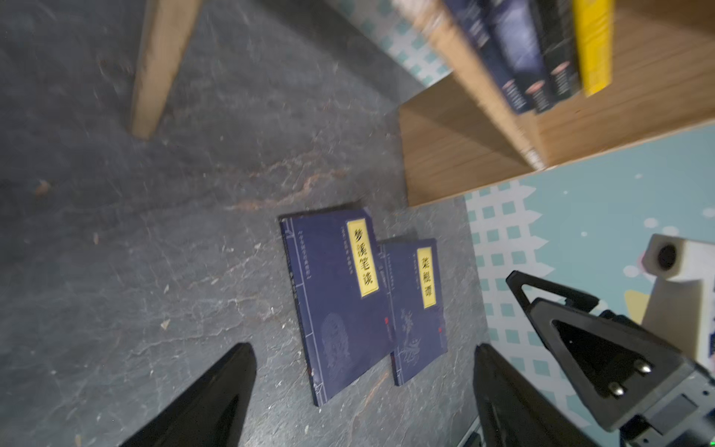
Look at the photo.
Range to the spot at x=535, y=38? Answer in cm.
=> 13.4
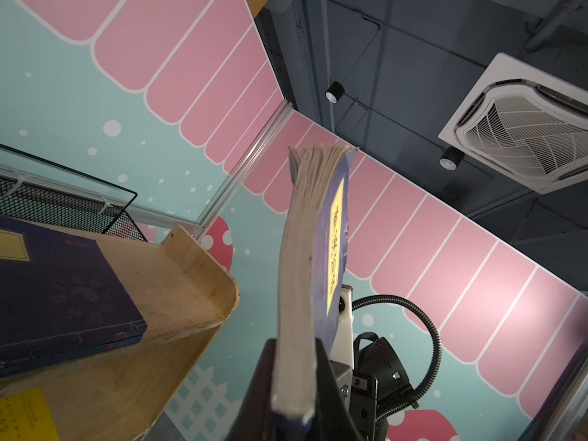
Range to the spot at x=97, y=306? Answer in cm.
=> 24.1
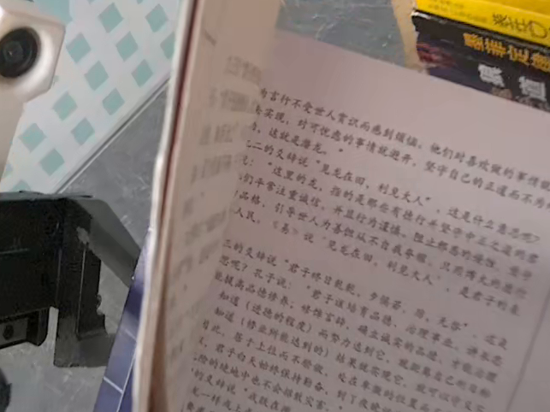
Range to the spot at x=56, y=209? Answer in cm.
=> 22.4
